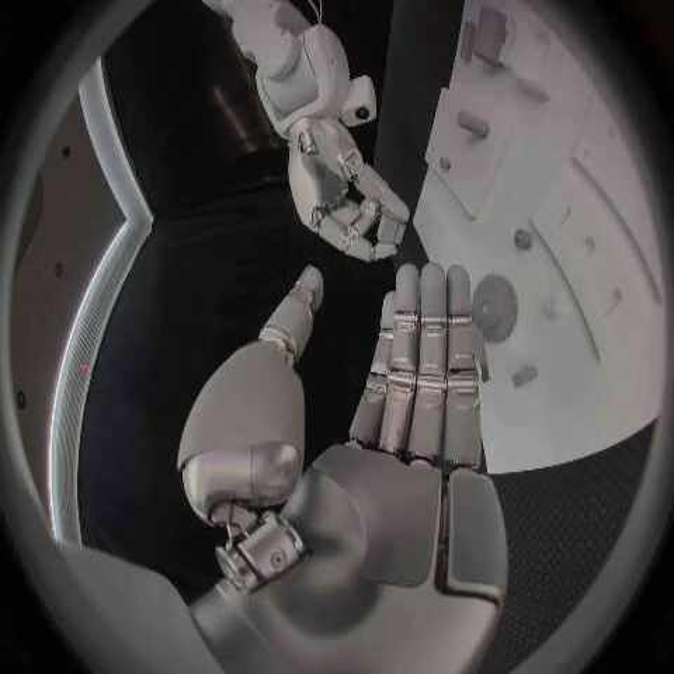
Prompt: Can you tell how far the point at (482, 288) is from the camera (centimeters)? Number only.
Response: 17.8

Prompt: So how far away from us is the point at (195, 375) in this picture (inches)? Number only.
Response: 26.4

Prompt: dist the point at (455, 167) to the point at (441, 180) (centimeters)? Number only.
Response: 5.9

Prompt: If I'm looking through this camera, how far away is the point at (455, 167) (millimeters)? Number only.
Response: 188

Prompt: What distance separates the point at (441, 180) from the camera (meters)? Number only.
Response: 0.242

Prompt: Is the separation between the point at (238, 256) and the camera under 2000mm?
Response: yes

